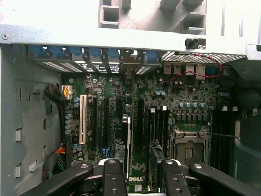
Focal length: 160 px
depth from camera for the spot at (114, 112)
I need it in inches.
12 inches
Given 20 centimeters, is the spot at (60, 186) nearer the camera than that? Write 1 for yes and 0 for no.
1
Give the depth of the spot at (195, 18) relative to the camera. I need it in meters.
0.28 meters
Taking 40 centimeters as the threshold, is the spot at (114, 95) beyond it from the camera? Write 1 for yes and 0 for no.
0
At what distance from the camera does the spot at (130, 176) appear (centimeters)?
30 centimeters
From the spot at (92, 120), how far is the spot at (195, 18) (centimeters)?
26 centimeters
